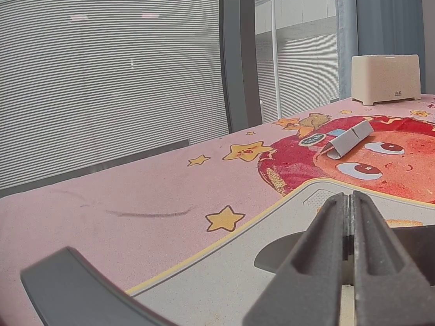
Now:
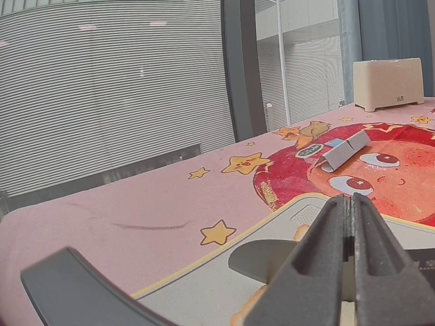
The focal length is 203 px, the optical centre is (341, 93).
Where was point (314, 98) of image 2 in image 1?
[308, 93]
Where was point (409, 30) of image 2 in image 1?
[404, 30]
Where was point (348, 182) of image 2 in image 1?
[356, 168]
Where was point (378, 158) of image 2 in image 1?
[383, 146]
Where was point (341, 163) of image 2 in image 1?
[347, 151]
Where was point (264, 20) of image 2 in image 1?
[258, 16]
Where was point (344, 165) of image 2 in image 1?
[350, 153]
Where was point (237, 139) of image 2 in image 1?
[232, 131]
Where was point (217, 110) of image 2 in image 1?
[212, 102]
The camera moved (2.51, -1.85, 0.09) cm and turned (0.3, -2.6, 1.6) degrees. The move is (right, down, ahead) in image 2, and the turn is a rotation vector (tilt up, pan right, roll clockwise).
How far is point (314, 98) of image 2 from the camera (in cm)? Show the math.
In image 1: (308, 93)
Lens distortion: small
Corrected for the turn = (308, 93) rotated by (-0.3, 2.6, -1.6) degrees = (317, 95)
Disparity in x = 317 - 314 = 3 px, too small to triangulate
Depth ~ 122.3 cm
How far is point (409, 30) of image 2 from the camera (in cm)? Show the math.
In image 1: (404, 30)
Lens distortion: small
Corrected for the turn = (404, 30) rotated by (-0.3, 2.6, -1.6) degrees = (412, 28)
Disparity in x = 412 - 409 = 3 px, too small to triangulate
Depth ~ 187.3 cm
